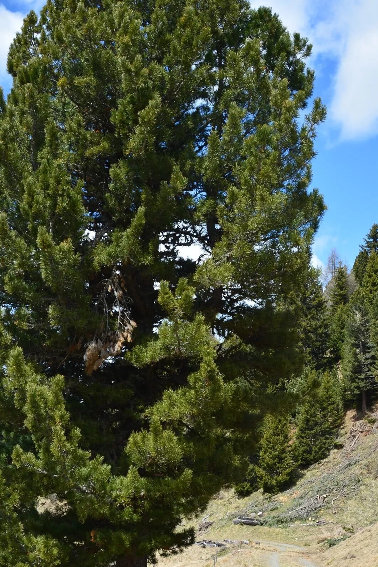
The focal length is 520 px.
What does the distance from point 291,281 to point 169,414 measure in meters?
3.20

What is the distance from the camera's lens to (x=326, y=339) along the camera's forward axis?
5501 centimetres

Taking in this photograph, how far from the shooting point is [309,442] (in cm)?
4329

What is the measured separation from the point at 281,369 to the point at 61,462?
15.0ft

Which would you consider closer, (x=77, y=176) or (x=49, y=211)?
(x=49, y=211)

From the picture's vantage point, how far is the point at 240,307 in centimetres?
988

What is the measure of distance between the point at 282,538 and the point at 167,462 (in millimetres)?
26559

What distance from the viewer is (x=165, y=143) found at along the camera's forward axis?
9.83 meters

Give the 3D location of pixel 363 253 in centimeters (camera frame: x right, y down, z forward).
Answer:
(2655, -464, 8034)

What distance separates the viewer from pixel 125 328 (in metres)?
8.59

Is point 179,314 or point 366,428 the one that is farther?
point 366,428

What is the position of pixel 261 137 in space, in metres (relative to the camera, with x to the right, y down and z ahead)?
(1.19, -2.42, 8.62)

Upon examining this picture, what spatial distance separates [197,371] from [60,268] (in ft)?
8.45

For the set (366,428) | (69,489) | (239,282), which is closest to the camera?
(69,489)

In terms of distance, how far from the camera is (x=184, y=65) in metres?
9.33

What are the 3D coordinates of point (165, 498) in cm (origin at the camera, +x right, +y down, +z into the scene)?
(-35, 316, 768)

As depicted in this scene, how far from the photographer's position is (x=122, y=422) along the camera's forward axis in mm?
9078

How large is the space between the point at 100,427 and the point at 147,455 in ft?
4.66

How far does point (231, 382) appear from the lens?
340 inches

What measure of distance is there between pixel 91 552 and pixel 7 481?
1.68 m

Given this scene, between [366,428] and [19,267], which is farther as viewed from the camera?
[366,428]

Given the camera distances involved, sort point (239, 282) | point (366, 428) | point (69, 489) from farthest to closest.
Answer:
point (366, 428)
point (239, 282)
point (69, 489)

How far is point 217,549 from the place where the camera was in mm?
25383
